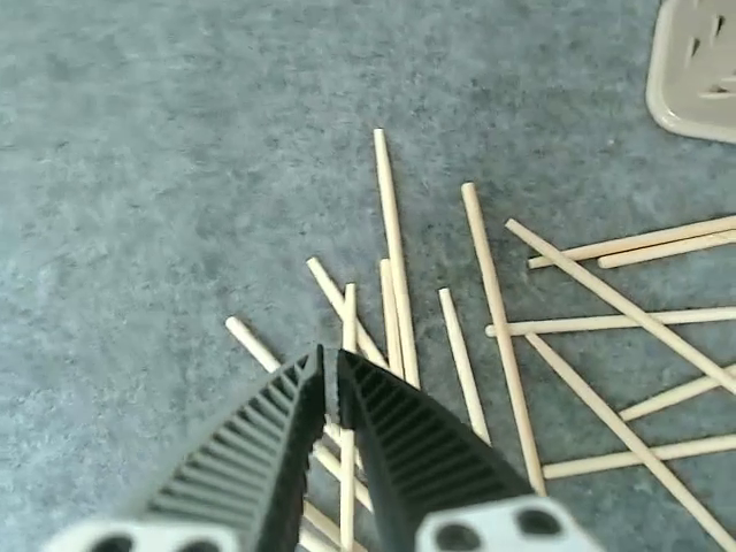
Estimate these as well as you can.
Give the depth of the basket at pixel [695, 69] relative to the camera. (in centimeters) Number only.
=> 22.3
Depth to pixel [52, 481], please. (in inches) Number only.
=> 9.3
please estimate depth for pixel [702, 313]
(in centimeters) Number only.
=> 23.1
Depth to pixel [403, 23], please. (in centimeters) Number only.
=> 25.4
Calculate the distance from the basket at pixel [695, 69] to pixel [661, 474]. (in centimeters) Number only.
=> 17.4
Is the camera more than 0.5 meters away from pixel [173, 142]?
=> Nope
